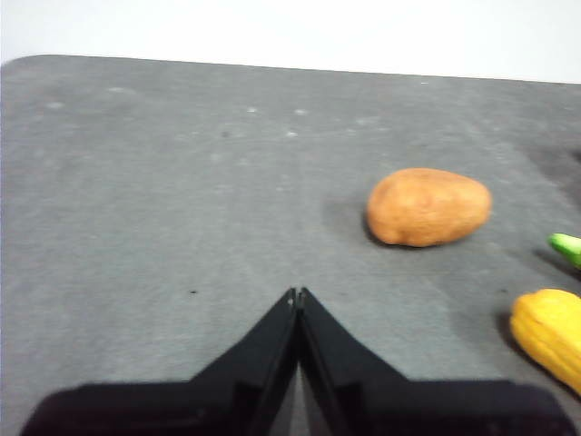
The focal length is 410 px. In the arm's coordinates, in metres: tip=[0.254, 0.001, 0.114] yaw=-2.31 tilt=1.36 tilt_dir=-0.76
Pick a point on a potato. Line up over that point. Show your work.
Potato: pixel (420, 206)
Where the gripper would land: below the picture
Error right in the picture ~ 0.093 m
Error up in the picture ~ 0.156 m
Picture right, in the arm's axes = (cos(yaw), sin(yaw)) = (cos(-2.31), sin(-2.31)) = (-0.674, -0.739)
Picture up, in the arm's axes = (-sin(yaw), cos(yaw)) = (0.739, -0.674)
Move = error right * picture right + error up * picture up = 0.093 * (-0.674, -0.739) + 0.156 * (0.739, -0.674) = (0.053, -0.174) m
Goal = tip + move = (0.254, 0.001) + (0.053, -0.174) = (0.307, -0.173) m
Distance to move = sqrt(0.053**2 + (-0.174)**2) = 0.182 m
Lined up before moving (within 0.02 m)? 0.182 >= 0.02, so no
